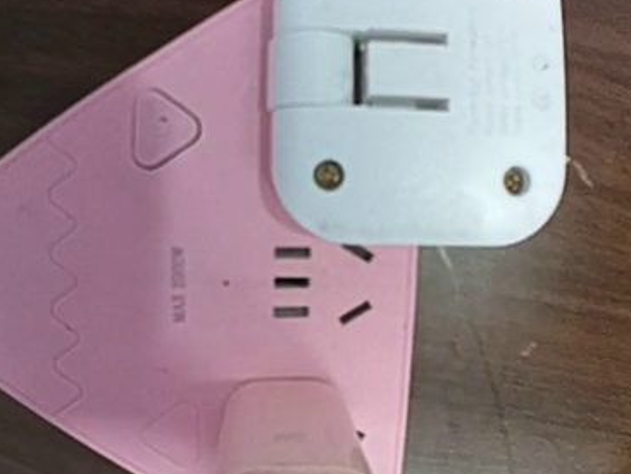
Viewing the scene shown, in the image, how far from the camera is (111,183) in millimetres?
111

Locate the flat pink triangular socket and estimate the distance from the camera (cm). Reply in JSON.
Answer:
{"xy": [81, 292], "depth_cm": 11.1}

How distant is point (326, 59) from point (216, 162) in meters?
0.030

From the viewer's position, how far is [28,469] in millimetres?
156

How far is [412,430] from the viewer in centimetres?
16.3

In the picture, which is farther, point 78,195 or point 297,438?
point 78,195

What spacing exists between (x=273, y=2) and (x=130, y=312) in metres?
0.070

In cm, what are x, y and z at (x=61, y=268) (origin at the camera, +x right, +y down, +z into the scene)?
(-5.2, 0.6, 11.0)

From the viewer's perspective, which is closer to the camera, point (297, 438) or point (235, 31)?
point (297, 438)

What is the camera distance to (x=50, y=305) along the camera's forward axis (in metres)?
0.110

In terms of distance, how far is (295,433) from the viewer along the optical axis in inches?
3.57

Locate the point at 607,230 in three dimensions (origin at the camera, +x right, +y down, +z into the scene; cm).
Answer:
(9.0, -0.2, 16.4)

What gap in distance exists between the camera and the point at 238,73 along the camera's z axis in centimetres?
11.3

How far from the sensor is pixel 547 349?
165mm

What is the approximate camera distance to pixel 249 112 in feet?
0.373

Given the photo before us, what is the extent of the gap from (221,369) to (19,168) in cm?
5.9

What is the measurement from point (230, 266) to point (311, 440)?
4.2 cm
